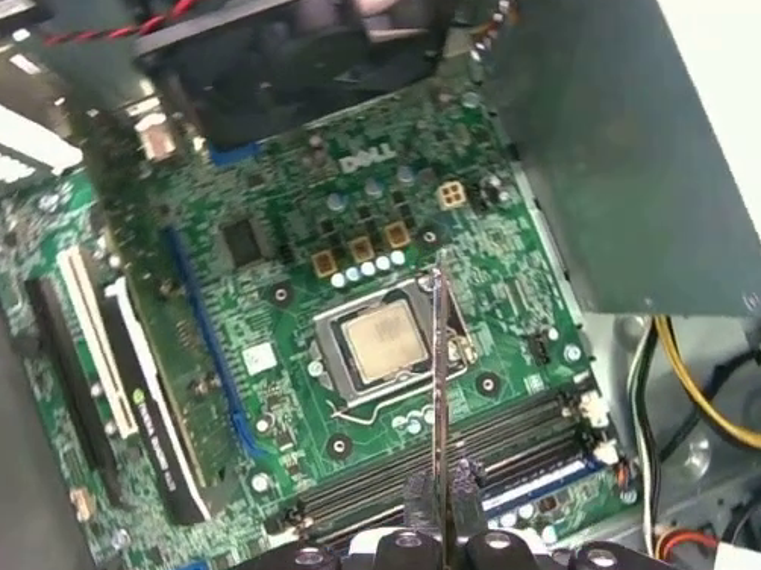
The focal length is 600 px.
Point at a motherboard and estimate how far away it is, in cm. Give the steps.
Pixel: (219, 313)
Edges: (28, 371), (563, 290)
Span in the image = sqrt((563 - 28)^2 + (371 - 290)^2) = 541 px
Real span ≈ 25.1 cm
Distance from the camera = focal length * real span / span in the image = 600 * 25.1 / 541 = 27.8 cm
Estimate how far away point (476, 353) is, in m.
0.286
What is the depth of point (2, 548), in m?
0.222
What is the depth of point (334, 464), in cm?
27.8
